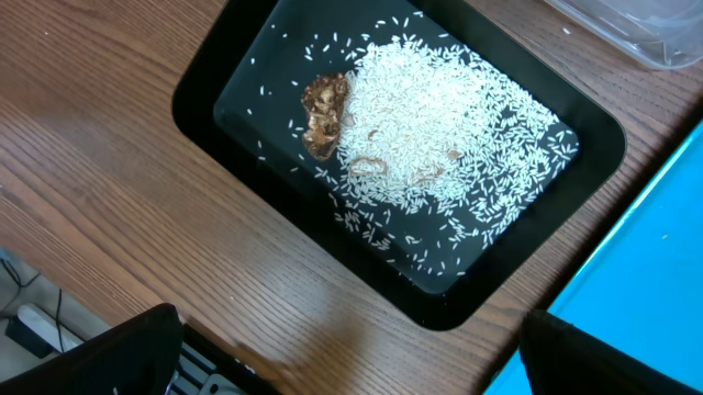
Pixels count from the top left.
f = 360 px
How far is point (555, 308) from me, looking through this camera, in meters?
0.271 m
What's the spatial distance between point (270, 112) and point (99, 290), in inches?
10.3 in
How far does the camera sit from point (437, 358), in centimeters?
30.6 cm
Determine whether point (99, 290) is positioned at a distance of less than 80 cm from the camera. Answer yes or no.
yes
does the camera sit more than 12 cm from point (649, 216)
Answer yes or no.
yes
